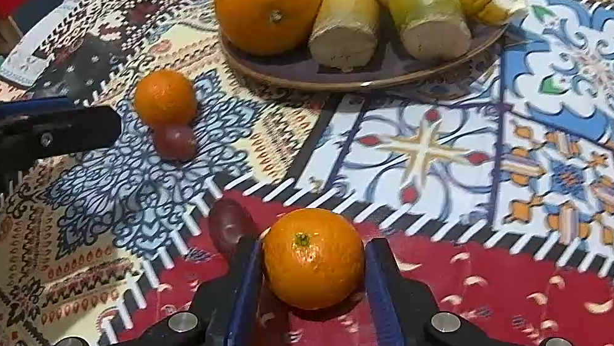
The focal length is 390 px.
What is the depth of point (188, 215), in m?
0.163
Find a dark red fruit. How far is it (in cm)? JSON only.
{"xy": [229, 222], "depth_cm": 14.4}
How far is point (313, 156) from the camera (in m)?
0.172
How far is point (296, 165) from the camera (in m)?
0.170
